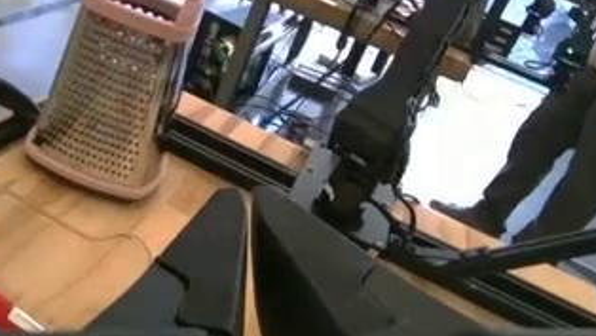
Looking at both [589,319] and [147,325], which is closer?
[147,325]

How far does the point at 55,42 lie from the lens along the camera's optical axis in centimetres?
287.4

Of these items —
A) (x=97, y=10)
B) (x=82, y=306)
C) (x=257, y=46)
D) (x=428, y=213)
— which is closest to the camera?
(x=82, y=306)

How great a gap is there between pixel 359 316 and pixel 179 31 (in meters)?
0.540

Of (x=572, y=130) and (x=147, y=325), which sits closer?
(x=147, y=325)

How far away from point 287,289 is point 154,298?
20 millimetres

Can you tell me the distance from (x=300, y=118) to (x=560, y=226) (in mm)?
1191

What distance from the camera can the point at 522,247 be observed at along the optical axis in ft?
2.406

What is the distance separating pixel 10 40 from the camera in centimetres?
269.7

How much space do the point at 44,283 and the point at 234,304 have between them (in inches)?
19.56

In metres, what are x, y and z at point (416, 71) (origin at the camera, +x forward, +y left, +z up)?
(0.699, -0.127, 0.108)

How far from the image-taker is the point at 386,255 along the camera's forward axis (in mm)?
768

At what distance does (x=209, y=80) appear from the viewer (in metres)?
2.505

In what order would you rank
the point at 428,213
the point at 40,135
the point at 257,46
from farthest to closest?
the point at 257,46
the point at 428,213
the point at 40,135

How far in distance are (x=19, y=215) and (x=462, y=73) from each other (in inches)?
59.22

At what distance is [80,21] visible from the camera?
1.896 ft

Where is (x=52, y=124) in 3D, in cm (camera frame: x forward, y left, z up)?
(63.2, 26.5, 4.6)

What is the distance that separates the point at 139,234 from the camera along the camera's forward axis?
2.026 ft

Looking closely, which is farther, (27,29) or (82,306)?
(27,29)

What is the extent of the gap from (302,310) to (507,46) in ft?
6.739

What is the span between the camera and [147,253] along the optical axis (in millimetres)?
597

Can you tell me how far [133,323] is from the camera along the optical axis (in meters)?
0.060

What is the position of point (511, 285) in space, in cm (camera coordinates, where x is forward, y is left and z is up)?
(79.6, -24.7, -13.7)
